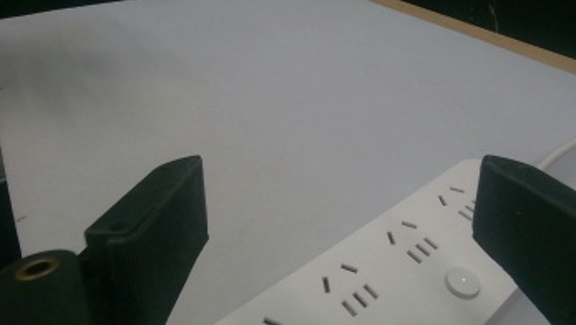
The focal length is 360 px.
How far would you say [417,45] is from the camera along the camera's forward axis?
1.436 ft

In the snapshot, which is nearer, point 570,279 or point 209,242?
point 570,279

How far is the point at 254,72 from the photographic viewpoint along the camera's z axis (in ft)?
1.242

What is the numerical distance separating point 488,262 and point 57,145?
30.0cm

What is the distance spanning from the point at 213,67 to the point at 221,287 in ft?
0.856

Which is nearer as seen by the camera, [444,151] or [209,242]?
[209,242]

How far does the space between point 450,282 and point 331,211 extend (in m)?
0.089

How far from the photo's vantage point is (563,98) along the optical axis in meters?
0.340

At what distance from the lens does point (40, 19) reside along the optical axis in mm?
492

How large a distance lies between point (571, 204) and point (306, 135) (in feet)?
0.757

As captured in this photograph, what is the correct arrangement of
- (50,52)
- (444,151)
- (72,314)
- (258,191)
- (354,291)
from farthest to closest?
(50,52)
(444,151)
(258,191)
(354,291)
(72,314)

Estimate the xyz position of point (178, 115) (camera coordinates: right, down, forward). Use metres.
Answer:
(-0.094, -0.041, 0.315)

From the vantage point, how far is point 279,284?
16.0 centimetres

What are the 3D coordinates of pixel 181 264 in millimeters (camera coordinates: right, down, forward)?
(-23, 22, 80)

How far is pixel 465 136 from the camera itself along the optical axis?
0.959 ft

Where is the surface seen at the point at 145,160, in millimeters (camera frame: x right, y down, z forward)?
(-104, -2, 269)

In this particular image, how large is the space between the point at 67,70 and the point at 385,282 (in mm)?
379

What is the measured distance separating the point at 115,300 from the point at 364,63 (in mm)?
378

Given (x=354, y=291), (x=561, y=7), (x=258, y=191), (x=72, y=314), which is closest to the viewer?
(x=72, y=314)

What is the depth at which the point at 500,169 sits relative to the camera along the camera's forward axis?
84 mm

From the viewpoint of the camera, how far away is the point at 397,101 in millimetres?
333

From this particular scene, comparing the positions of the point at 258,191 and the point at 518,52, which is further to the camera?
the point at 518,52

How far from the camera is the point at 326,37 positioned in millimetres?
456
